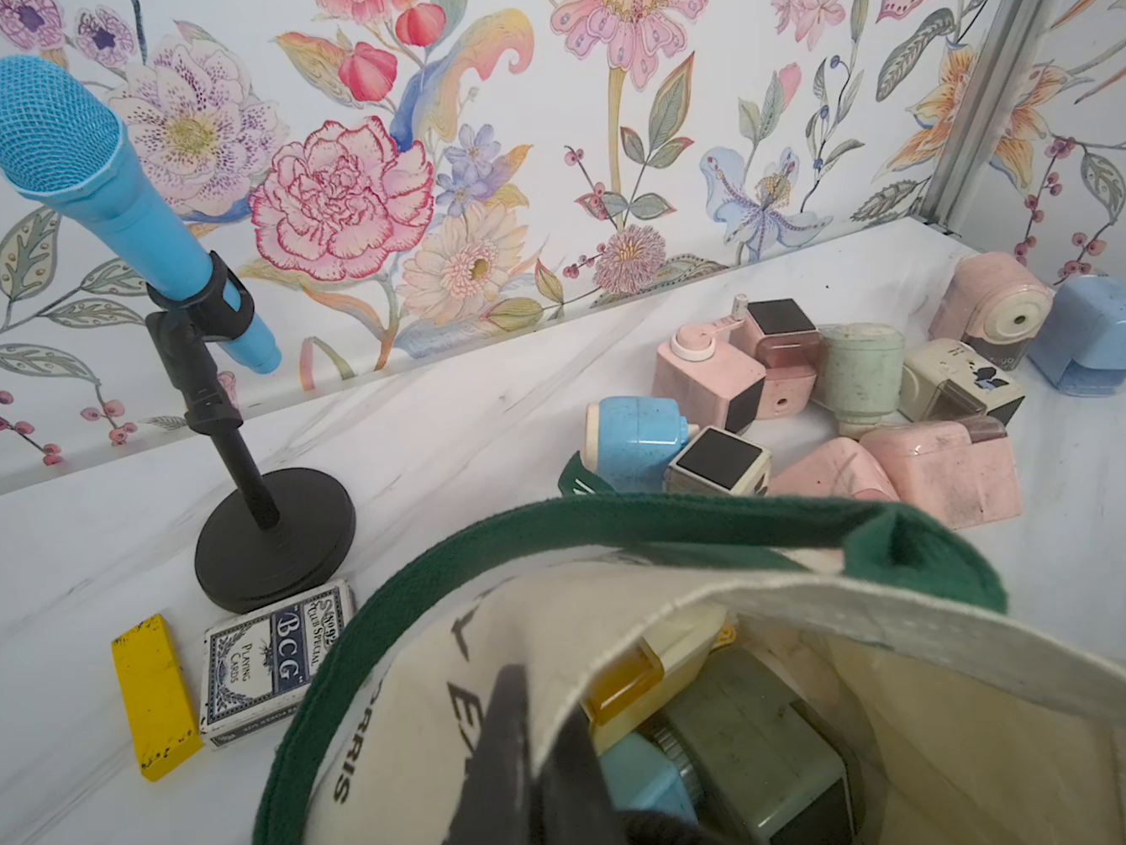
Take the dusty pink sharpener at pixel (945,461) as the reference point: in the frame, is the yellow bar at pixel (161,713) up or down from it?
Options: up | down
down
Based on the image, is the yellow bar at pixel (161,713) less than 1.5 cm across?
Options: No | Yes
No
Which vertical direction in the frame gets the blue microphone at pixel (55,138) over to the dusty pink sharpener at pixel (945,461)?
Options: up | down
down
